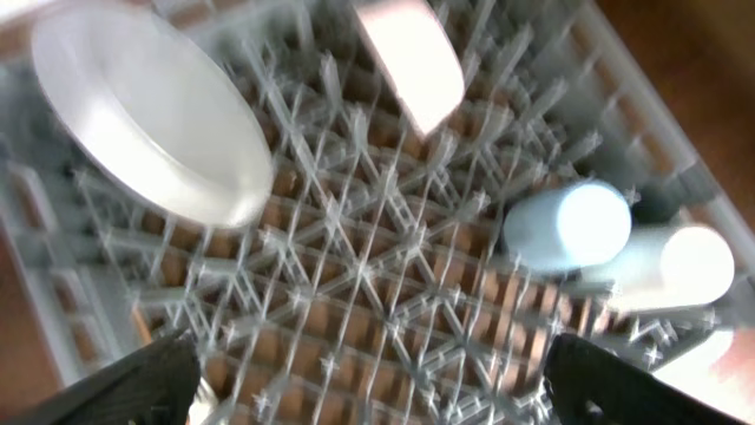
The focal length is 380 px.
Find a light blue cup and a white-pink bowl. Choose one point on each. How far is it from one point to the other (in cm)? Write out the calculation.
Light blue cup: at (566, 224), depth: about 28.1 cm
White-pink bowl: at (411, 53), depth: about 28.2 cm
Difference across the image: about 17.0 cm
Depth difference = 28.2 - 28.1 = 0.1 cm
Straight-line distance = sqrt(difference across the image^2 + depth difference^2) = sqrt(17.0^2 + 0.1^2) = 17.0 cm
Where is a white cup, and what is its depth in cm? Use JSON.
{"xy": [677, 270], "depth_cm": 28.2}
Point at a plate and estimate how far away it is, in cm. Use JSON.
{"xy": [155, 118], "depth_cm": 22.9}
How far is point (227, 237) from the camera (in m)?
0.373
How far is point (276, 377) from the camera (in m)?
0.342
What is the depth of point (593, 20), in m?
0.331
